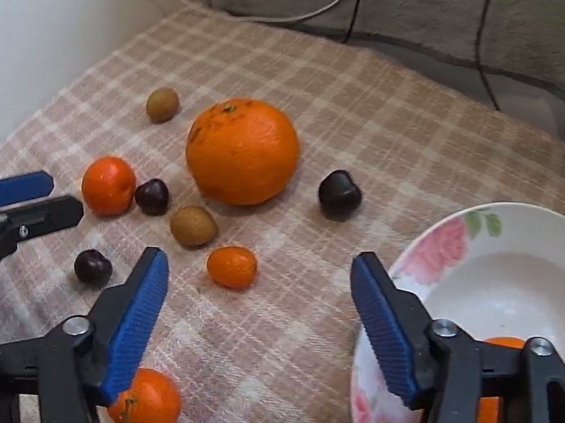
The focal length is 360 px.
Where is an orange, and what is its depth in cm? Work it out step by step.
Position in the image: (242, 145)
Endpoints: (187, 140), (297, 162)
Apparent size = sqrt((297 - 187)^2 + (162 - 140)^2) = 112 px
True size ≈ 6.9 cm
Depth = focal length * true size / apparent size = 360 * 6.9 / 112 = 22.2 cm
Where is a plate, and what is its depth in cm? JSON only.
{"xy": [500, 268], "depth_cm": 16.2}
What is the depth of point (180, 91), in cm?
32.4
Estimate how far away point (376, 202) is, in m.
0.22
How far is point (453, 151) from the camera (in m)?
0.24
